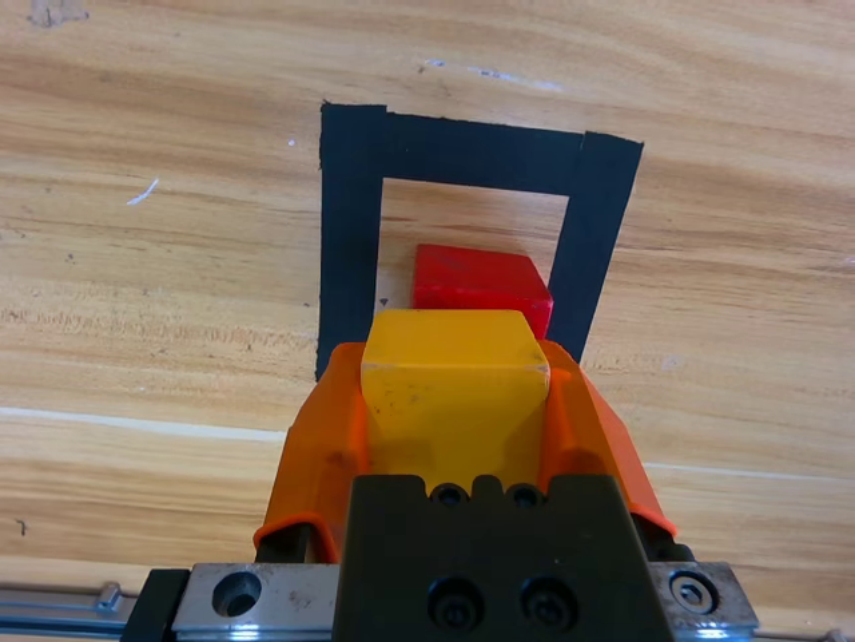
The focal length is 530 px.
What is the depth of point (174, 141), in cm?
16.6
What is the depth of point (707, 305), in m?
0.194
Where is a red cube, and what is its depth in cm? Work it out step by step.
Pixel: (456, 277)
Edges: (416, 268), (552, 302)
Size in pixels = sqrt((552 - 416)**2 + (302 - 268)**2) = 140 px
Actual size ~ 4.2 cm
Distance = focal length * actual size / size in pixels = 530 * 4.2 / 140 = 15.9 cm
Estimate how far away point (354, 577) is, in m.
0.068
